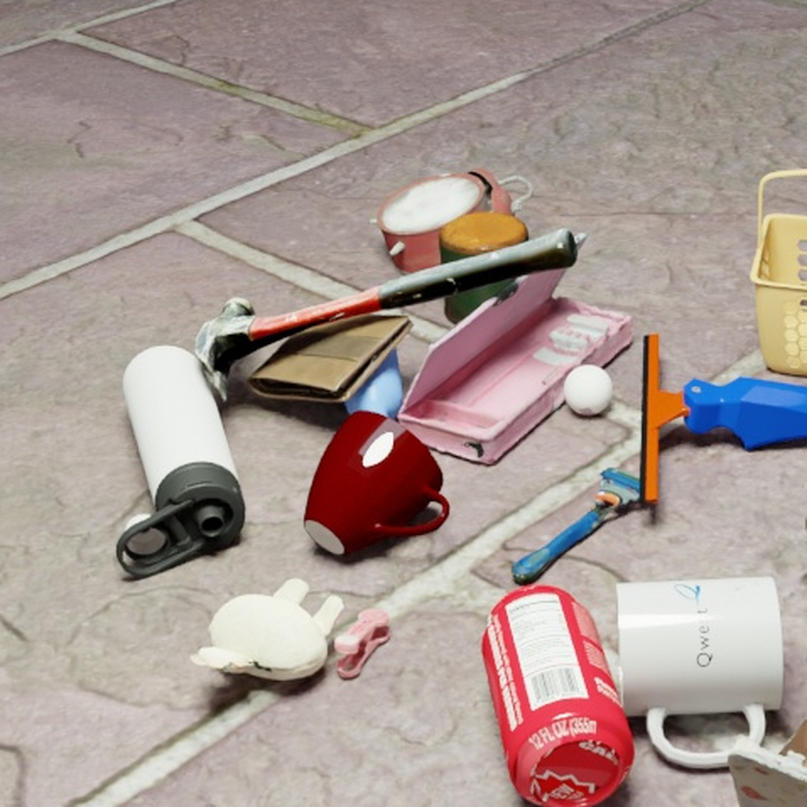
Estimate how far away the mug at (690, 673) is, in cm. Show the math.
Opposite edges: (699, 580), (699, 770)
Actual size across the view ≈ 11.7 cm
Size in pixels = 770 - 580 = 190 px
Focal length ≈ 1550 px
Depth = focal length · actual size / size in pixels = 1550 · 11.7 / 190 = 95.4 cm
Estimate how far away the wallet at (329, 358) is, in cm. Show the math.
Opposite edges: (248, 377), (408, 329)
Actual size across the view ≈ 13.7 cm
Size in pixels = √((408 - 248)² + (377 - 329)²) = 167 px
Depth = focal length · actual size / size in pixels = 1550 · 13.7 / 167 = 127.2 cm
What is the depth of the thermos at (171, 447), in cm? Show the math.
Opposite edges: (170, 345), (158, 574)
Actual size across the view ≈ 17.7 cm
Size in pixels = √((170 - 158)² + (574 - 345)²) = 229 px
Depth = focal length · actual size / size in pixels = 1550 · 17.7 / 229 = 119.8 cm
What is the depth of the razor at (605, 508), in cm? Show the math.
Opposite edges: (511, 571), (636, 476)
Actual size across the view ≈ 11.5 cm
Size in pixels = √((636 - 511)² + (571 - 476)²) = 157 px
Depth = focal length · actual size / size in pixels = 1550 · 11.5 / 157 = 113.5 cm
